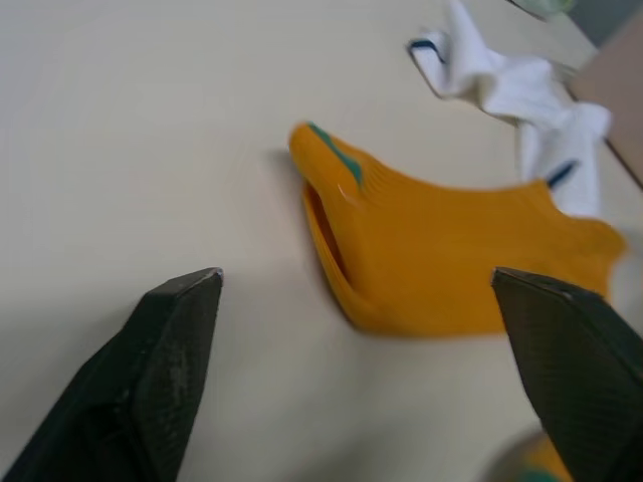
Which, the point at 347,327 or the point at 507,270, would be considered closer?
the point at 507,270

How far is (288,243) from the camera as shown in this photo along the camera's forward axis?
141 mm

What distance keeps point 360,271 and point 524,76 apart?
0.936 ft

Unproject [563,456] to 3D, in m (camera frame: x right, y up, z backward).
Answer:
(0.045, -0.040, -0.073)

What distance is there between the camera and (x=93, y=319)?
0.100m

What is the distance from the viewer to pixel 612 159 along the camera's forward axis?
0.393m

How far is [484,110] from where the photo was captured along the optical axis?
0.303 meters

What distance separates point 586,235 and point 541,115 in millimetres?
136

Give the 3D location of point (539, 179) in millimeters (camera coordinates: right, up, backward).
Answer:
(144, 40, -262)

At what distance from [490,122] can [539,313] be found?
0.847 feet

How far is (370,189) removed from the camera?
0.157 m

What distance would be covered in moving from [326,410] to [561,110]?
0.352m

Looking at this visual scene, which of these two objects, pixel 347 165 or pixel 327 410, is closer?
pixel 327 410

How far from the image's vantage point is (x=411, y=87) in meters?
0.268

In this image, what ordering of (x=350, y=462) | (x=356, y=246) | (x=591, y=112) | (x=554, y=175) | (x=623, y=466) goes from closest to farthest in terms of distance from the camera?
(x=623, y=466) < (x=350, y=462) < (x=356, y=246) < (x=554, y=175) < (x=591, y=112)

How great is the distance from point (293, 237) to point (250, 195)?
0.072ft

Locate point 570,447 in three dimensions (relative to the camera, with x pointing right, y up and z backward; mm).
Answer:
(45, -37, -71)

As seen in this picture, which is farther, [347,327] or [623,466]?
[347,327]

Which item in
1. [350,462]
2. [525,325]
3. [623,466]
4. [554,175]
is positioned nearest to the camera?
[623,466]

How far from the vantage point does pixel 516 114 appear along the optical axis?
0.309 meters

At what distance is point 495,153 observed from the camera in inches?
10.76

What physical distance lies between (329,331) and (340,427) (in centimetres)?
2.9

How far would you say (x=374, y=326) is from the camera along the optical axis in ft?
0.446
